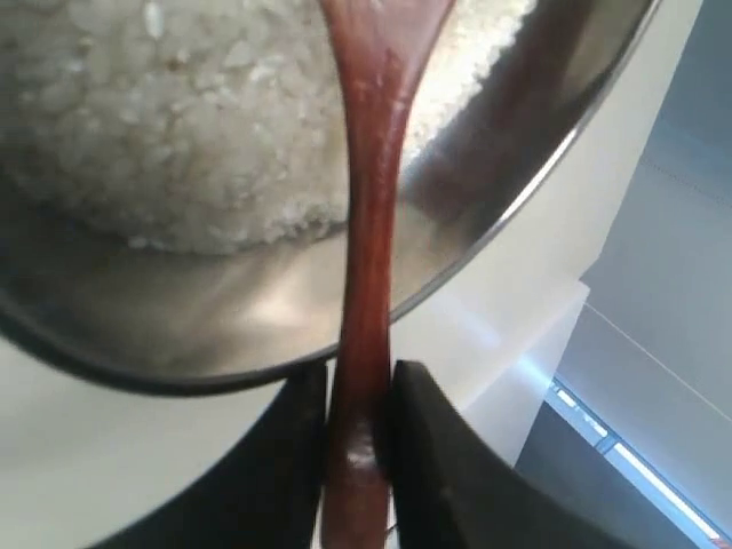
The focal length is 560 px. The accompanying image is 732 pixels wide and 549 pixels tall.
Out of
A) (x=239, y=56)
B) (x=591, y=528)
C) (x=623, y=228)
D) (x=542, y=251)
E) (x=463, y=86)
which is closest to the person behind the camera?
(x=591, y=528)

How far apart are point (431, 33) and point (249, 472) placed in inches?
2.87

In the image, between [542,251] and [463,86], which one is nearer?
[463,86]

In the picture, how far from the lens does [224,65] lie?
0.291 ft

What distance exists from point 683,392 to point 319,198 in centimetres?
111.1

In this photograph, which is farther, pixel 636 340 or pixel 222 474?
pixel 636 340

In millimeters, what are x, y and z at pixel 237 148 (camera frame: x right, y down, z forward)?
(-23, -18, 101)

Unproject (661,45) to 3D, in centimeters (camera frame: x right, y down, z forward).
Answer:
(17.8, -12.3, 34.1)

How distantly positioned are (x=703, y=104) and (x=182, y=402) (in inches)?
27.68

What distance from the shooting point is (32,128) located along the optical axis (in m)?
0.074

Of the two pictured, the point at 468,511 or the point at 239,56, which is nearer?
the point at 468,511

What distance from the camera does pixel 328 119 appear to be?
113 mm

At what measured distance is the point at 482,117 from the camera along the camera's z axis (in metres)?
0.139

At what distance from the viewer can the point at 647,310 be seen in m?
0.968

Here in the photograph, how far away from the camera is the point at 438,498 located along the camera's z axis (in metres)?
0.070

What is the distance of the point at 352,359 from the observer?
9.9cm

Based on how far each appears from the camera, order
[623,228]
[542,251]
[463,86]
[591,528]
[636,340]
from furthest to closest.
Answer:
[636,340]
[623,228]
[542,251]
[463,86]
[591,528]

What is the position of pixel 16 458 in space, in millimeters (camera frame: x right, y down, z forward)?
(-104, 62, 171)

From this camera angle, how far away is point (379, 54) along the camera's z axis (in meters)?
0.091

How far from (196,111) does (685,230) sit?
868 millimetres

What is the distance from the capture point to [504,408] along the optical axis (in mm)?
729

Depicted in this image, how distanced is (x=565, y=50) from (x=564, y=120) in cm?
1.6

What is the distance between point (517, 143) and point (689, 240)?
0.799 metres
